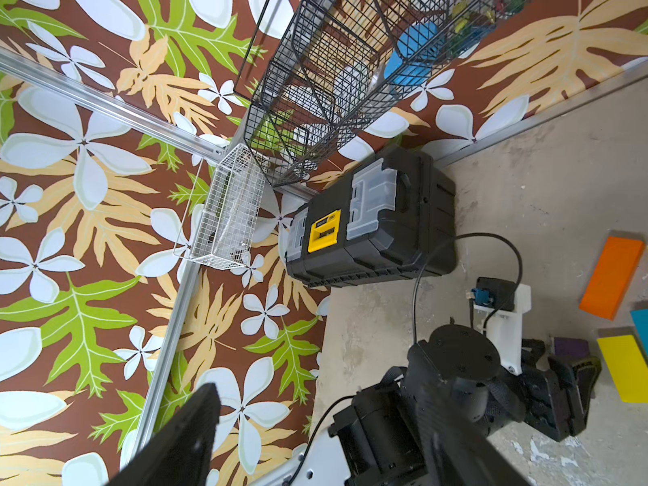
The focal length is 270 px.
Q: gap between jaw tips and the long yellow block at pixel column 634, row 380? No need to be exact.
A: 0.39 meters
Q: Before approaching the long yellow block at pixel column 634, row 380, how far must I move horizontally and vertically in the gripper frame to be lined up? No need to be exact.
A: right by 0.33 meters, down by 0.16 meters
